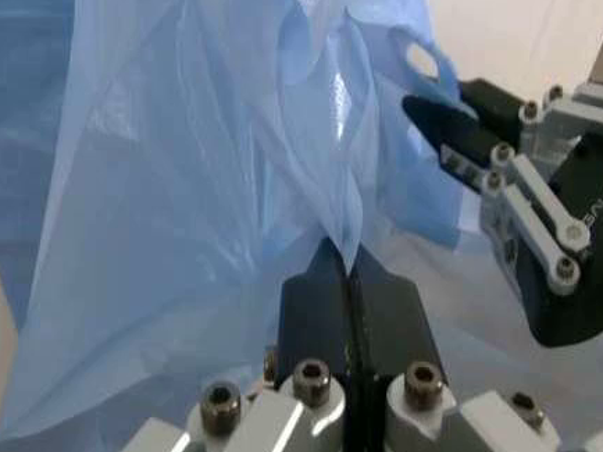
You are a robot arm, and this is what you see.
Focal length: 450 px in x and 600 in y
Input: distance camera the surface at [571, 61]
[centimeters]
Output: It's 54.3 cm away.
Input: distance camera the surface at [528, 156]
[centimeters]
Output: It's 21.1 cm away.
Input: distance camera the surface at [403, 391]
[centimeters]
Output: It's 8.7 cm away.
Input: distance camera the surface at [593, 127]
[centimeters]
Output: It's 19.2 cm away.
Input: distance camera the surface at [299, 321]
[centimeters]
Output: It's 10.6 cm away.
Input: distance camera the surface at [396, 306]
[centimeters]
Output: It's 11.0 cm away.
